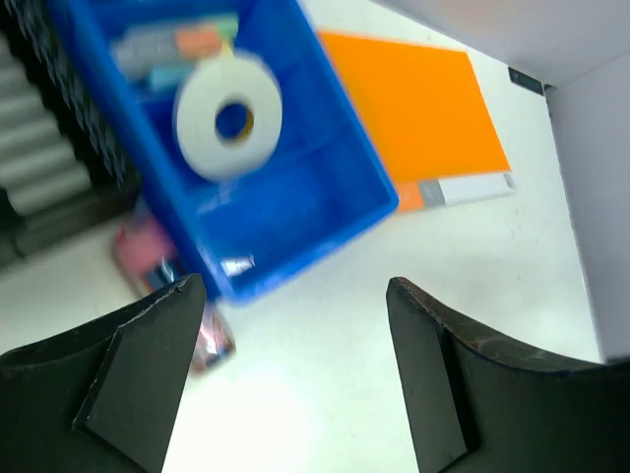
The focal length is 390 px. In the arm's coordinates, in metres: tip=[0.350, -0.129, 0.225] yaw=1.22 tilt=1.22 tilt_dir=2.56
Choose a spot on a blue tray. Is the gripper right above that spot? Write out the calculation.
Blue tray: at (305, 212)
Going straight down, the gripper lands at: (174, 315)
Error right in the image ~ 0.119 m
Error up in the image ~ 0.108 m
Image right, in the arm's axes = (cos(yaw), sin(yaw)) = (cos(1.22), sin(1.22)) = (0.344, 0.939)
Image up, in the arm's axes = (-sin(yaw), cos(yaw)) = (-0.939, 0.344)
Move = error right * image right + error up * image up = 0.119 * (0.344, 0.939) + 0.108 * (-0.939, 0.344) = (-0.060, 0.149) m
New position = tip + move = (0.350, -0.129) + (-0.060, 0.149) = (0.290, 0.020) m
Length of the move = sqrt((-0.060)**2 + 0.149**2) = 0.161 m
Lined up (within 0.02 m)? 0.161 >= 0.02, so no
